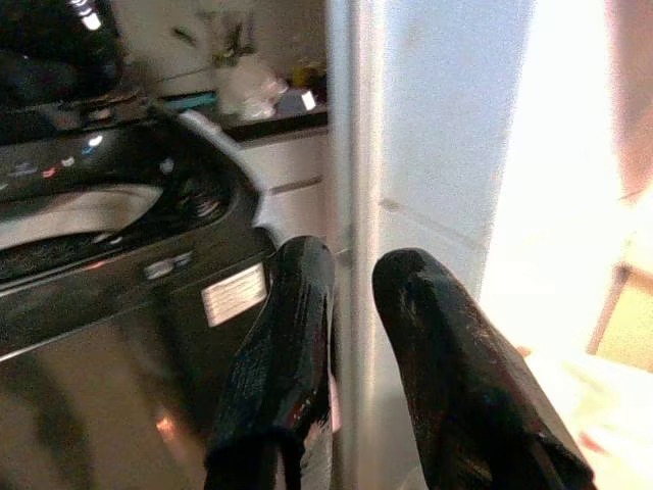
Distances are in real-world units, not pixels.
The segment joining pixel column 384, row 206 and pixel column 459, row 265 has a length of 10.0cm.
From the look of it, pixel column 646, row 264 is 40.2cm from the camera.
From the lens, pixel column 397, row 277 is about 9.0cm away.
The picture puts pixel column 181, row 292 at a depth of 38.8cm.
Of pixel column 459, row 265 and pixel column 382, row 174, the one sitting further away is pixel column 382, row 174.
The estimated depth of pixel column 384, row 206 from the camera is 39.8cm.
Relative to the camera, pixel column 433, row 197 sits at a depth of 33.7cm.
